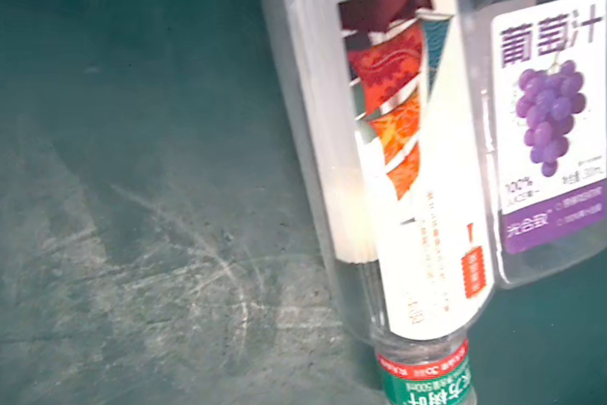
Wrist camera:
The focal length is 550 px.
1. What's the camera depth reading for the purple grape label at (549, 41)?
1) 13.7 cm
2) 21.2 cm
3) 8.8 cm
2) 21.2 cm
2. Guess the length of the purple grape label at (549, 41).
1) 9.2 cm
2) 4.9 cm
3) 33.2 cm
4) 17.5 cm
1) 9.2 cm
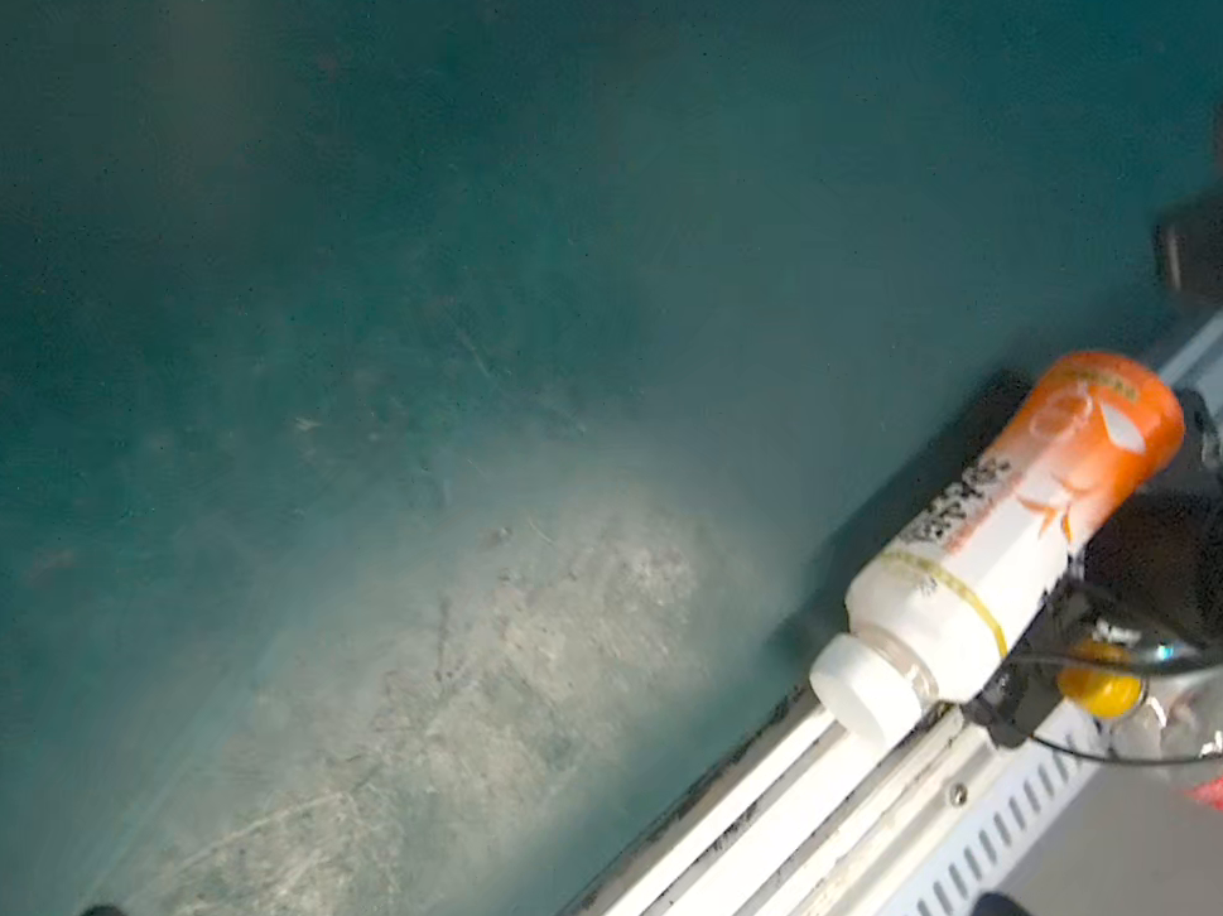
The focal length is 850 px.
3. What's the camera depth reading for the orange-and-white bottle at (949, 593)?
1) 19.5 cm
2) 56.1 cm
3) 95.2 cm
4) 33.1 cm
4) 33.1 cm
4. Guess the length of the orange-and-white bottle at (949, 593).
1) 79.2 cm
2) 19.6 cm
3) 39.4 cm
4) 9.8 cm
2) 19.6 cm
